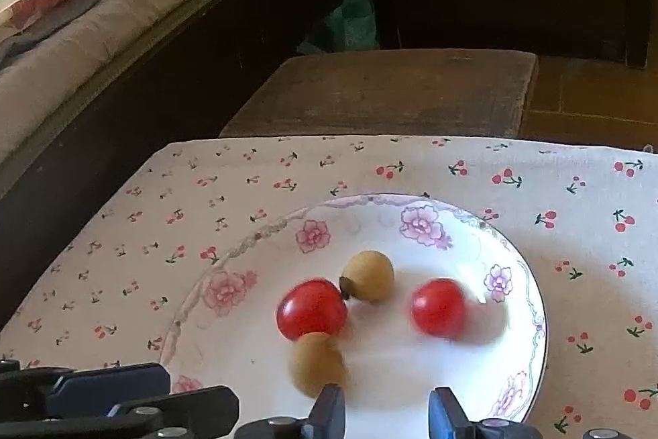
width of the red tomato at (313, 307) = 0.04 meters
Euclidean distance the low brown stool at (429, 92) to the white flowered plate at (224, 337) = 0.27 meters
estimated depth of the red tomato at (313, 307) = 0.24 meters
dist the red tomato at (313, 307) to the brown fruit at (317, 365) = 0.03 meters
